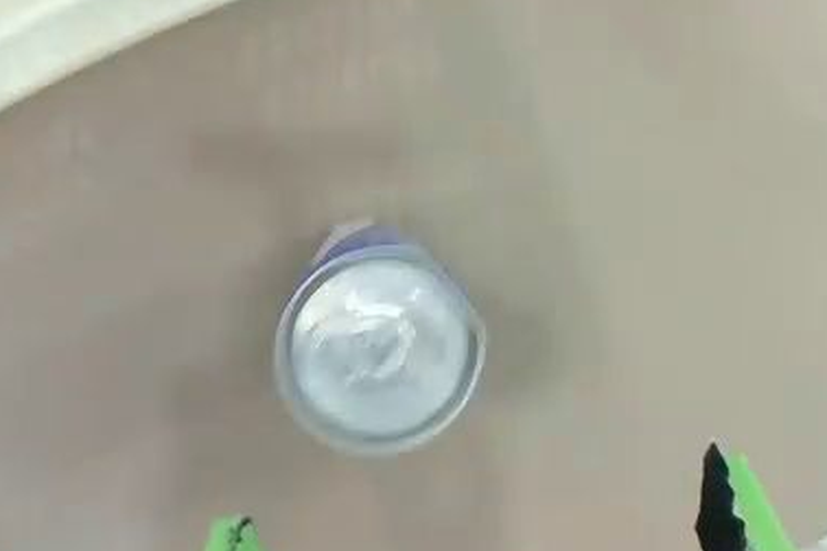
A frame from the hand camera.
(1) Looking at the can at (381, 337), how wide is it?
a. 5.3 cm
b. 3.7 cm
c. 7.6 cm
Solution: a. 5.3 cm
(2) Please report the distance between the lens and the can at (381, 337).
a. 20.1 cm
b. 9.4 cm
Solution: a. 20.1 cm
